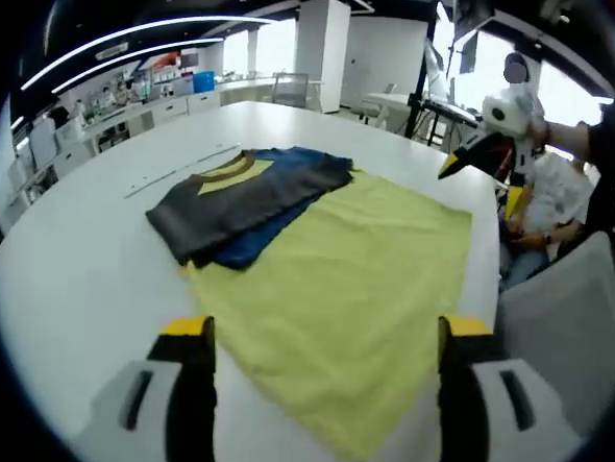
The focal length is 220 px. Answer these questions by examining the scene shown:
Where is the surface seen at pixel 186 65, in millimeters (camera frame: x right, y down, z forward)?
(-2922, -3763, 3394)

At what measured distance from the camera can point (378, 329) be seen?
17.4 cm

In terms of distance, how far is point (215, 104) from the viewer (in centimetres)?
204.3

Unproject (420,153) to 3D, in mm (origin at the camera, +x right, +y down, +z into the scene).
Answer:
(309, -214, 522)

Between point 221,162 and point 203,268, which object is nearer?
point 203,268

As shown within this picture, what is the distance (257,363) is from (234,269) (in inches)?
3.95

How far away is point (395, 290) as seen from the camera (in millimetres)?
205

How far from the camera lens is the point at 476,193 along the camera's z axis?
0.39 metres

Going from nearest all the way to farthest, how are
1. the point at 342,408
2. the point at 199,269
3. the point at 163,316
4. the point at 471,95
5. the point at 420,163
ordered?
the point at 342,408
the point at 163,316
the point at 199,269
the point at 420,163
the point at 471,95

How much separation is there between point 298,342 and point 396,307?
3.88 inches

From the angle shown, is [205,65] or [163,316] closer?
[163,316]

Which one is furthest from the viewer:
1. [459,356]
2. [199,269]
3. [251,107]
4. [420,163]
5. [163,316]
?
[251,107]

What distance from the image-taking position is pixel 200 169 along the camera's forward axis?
38.8 centimetres

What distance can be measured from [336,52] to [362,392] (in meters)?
5.01

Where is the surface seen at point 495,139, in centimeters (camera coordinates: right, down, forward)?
(27.8, -13.8, 21.5)

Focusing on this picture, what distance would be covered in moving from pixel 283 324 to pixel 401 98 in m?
2.78

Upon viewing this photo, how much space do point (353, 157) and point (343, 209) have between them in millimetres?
201

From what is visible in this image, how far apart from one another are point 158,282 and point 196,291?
56mm

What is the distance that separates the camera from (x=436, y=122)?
4.716 feet

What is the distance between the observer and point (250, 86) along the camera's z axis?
2.37 meters

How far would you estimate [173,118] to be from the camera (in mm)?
1747

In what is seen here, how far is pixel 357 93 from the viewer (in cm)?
437.7

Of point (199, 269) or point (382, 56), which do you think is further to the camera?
point (382, 56)
